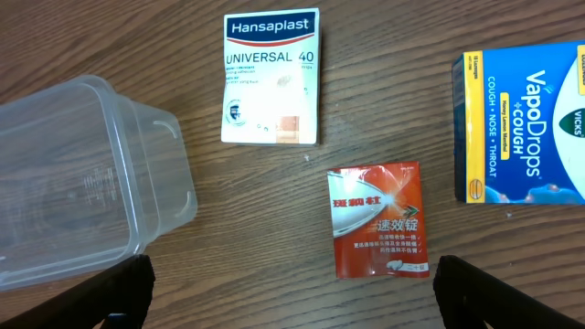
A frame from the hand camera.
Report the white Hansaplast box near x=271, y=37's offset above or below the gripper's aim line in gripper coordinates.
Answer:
up by 6.4 centimeters
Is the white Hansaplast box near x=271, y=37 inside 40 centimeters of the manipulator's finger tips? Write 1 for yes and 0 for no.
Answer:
1
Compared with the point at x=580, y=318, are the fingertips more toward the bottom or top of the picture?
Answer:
top
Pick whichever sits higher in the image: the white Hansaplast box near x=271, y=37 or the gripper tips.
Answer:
the white Hansaplast box near x=271, y=37
